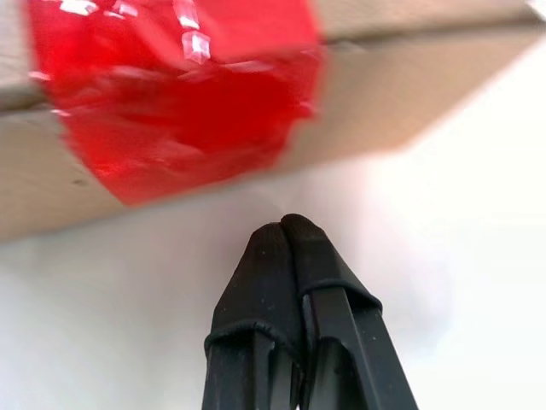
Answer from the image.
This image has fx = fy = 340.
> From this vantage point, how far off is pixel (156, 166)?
7.0 centimeters
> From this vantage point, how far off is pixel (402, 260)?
11.5 centimeters
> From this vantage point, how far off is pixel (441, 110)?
10.3 centimeters
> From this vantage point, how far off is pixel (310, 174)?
11.8 centimeters
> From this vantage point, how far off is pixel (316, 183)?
11.8 centimeters
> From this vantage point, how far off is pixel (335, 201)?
11.7 centimeters
